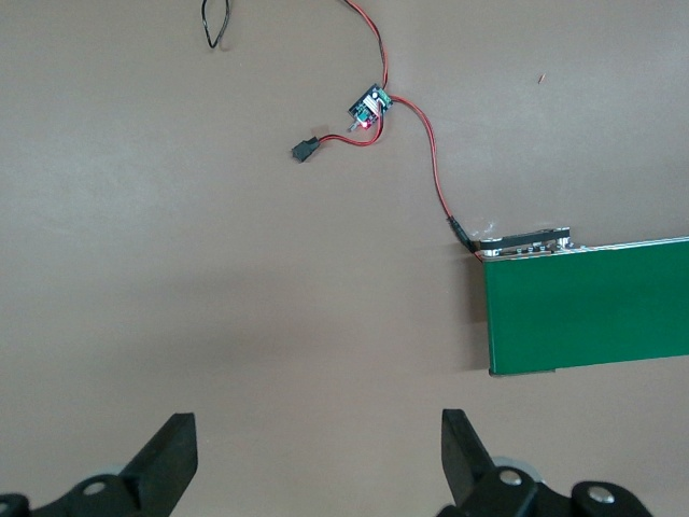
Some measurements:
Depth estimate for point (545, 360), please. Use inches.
roughly 20.8 inches

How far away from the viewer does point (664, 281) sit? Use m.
roughly 0.508 metres

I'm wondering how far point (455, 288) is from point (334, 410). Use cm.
roughly 25.6 centimetres

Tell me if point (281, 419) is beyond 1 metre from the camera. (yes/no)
no

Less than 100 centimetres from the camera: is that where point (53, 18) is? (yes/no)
yes

